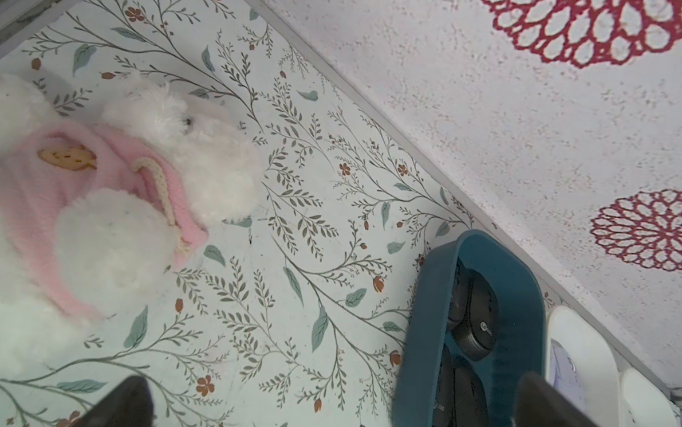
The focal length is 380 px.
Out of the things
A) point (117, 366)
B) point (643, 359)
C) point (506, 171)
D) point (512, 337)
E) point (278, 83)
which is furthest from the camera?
point (643, 359)

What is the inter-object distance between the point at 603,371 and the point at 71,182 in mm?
651

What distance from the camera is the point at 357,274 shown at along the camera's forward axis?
1.393ft

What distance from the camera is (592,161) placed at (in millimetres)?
473

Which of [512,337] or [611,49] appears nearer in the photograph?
[611,49]

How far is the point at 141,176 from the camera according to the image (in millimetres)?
229

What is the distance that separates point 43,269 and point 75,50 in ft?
0.714

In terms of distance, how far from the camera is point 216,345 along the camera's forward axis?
0.331m

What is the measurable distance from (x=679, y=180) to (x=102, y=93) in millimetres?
616

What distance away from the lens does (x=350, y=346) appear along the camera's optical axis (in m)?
0.399

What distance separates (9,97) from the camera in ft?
0.830

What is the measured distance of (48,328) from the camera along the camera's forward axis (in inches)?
7.87

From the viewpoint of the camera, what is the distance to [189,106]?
25.8 cm

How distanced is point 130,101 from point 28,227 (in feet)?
0.293

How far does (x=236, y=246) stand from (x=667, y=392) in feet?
3.001

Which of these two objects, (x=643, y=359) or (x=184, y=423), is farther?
(x=643, y=359)

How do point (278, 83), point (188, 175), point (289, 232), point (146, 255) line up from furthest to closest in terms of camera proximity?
1. point (278, 83)
2. point (289, 232)
3. point (188, 175)
4. point (146, 255)

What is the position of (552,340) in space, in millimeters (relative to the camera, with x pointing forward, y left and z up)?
(544, -291, -161)

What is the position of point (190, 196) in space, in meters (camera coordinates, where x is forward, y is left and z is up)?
(0.246, 0.096, 0.011)

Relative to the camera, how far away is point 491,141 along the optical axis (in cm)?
50.7

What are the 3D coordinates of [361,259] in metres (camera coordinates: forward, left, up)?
(0.431, -0.022, -0.046)

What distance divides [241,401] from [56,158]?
0.733ft

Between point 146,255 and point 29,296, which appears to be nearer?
point 146,255
